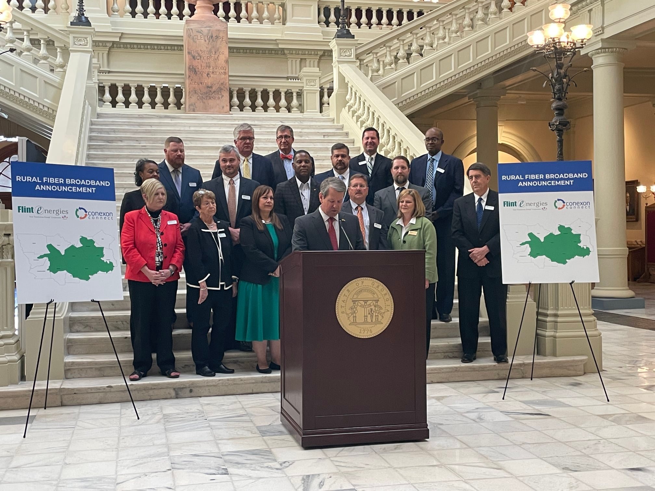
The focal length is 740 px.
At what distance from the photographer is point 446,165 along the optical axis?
273 inches

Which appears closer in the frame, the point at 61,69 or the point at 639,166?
the point at 61,69

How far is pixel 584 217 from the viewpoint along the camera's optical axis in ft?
19.7

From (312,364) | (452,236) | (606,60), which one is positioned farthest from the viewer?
(606,60)

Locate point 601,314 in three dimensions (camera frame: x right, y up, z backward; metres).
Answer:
(4.18, -1.05, -11.20)

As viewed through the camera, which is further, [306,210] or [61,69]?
[61,69]

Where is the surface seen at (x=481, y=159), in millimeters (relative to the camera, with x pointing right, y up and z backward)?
(3320, 1847, -15797)

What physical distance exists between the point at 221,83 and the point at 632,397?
910 centimetres

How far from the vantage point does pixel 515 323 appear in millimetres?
6645

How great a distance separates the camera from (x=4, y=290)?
558 centimetres

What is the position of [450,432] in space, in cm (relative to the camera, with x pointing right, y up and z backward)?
(79, -120, -473)

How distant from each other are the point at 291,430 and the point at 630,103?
54.0 ft

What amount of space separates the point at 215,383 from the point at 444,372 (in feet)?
6.37

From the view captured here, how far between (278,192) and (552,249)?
2352 mm

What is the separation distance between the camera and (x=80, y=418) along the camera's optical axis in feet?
17.0

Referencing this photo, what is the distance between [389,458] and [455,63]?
10.0m

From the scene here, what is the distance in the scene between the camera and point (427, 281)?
19.9 ft

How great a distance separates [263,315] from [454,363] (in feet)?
5.75

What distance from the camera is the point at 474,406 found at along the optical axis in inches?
213

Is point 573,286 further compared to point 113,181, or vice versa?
point 573,286

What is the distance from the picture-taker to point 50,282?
16.9ft

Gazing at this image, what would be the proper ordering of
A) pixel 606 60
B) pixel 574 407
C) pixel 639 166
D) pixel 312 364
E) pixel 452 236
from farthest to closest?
pixel 639 166 > pixel 606 60 > pixel 452 236 > pixel 574 407 > pixel 312 364

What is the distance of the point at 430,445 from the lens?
14.6 ft
